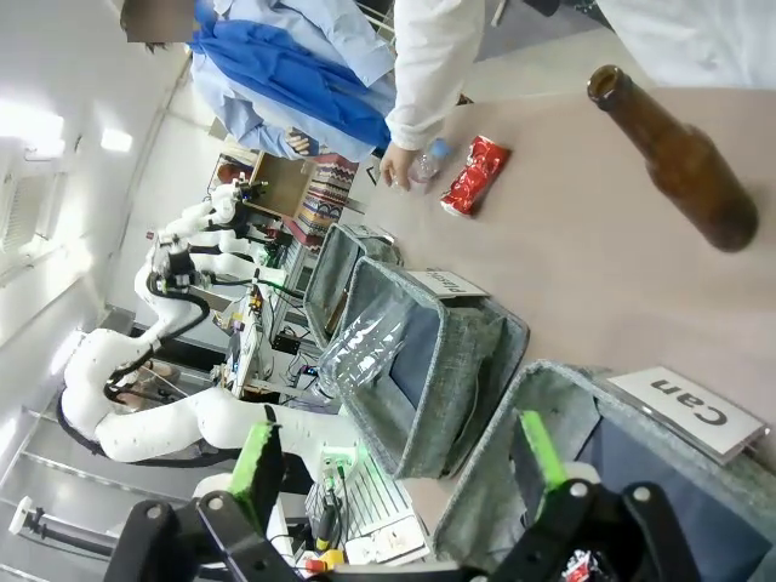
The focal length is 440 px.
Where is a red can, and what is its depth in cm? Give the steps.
Pixel: (486, 160)
Endpoints: (455, 214), (494, 142)
Apparent size = √((494 - 455)² + (214 - 142)²) = 82 px
Actual size ≈ 11.8 cm
Depth = focal length × actual size / apparent size = 440 × 11.8 / 82 = 63.3 cm
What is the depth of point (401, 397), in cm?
66.0
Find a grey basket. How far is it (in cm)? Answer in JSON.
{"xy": [462, 369], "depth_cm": 44.5}
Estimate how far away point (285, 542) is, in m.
1.070
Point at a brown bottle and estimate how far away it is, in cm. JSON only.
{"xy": [688, 170], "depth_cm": 21.4}
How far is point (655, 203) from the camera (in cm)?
35.5
